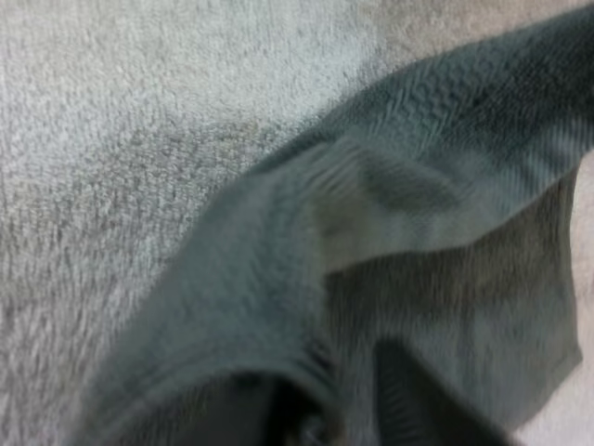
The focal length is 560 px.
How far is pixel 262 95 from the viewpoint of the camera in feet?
0.68

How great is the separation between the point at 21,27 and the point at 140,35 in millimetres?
34

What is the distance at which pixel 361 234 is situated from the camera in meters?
0.15

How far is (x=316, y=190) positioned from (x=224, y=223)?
0.077ft

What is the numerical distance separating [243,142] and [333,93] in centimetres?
4.4

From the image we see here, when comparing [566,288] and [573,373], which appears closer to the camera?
[566,288]

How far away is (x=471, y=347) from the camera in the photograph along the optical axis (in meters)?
0.18

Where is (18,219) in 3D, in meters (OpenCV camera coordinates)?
(-0.083, -0.004, 0.163)

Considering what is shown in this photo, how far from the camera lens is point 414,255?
164 mm

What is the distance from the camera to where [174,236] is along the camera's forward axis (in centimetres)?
19.0

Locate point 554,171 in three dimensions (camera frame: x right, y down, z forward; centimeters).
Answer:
(7.8, -2.0, 18.0)

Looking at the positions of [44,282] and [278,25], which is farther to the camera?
[278,25]

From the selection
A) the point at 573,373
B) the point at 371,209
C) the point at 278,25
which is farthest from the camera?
the point at 573,373

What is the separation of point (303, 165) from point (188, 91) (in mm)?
71

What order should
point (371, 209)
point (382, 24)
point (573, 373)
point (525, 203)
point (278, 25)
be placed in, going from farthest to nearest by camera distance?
point (573, 373), point (382, 24), point (278, 25), point (525, 203), point (371, 209)

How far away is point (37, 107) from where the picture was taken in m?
0.17

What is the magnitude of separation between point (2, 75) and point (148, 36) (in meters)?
0.04

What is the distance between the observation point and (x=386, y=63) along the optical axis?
0.23 metres

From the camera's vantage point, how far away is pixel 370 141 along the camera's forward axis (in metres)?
0.15

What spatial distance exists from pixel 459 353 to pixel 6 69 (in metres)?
0.16

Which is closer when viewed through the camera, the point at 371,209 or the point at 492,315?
the point at 371,209

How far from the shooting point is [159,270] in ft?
0.61

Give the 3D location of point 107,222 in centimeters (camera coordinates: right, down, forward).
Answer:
(-6.3, -0.3, 17.7)
